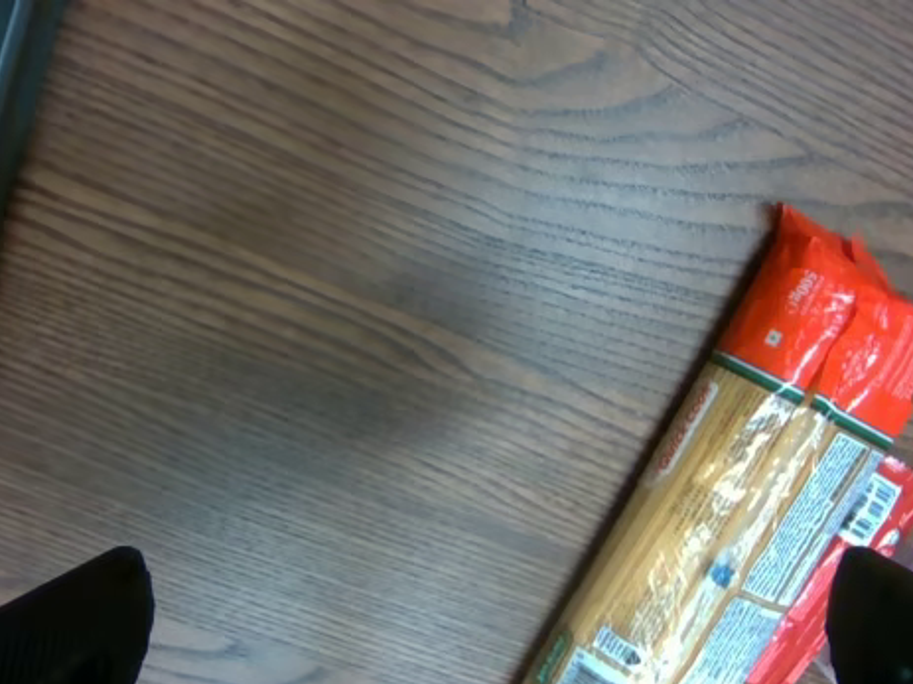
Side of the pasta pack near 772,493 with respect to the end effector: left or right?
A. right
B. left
A.
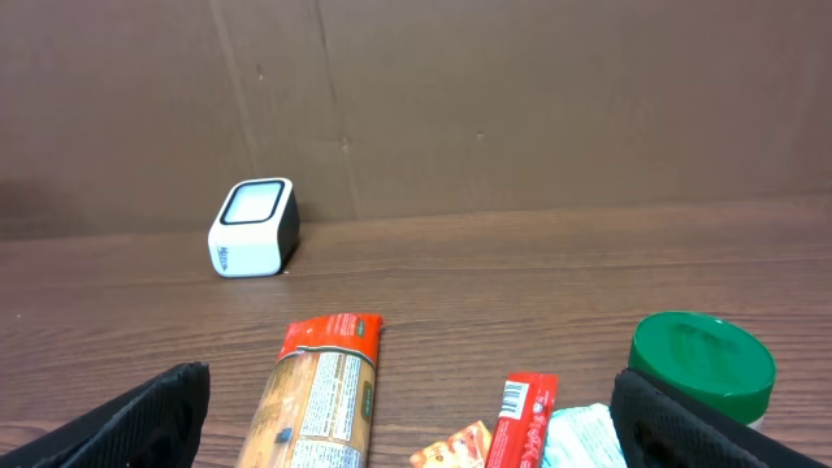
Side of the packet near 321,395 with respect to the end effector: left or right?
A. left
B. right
A.
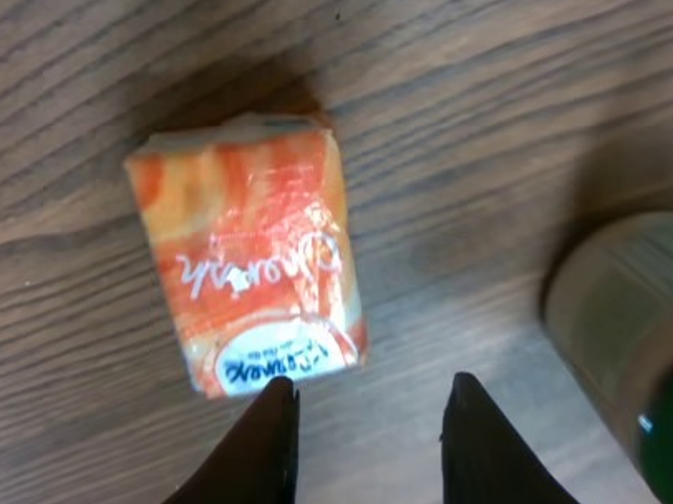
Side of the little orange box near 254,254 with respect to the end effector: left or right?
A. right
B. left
B.
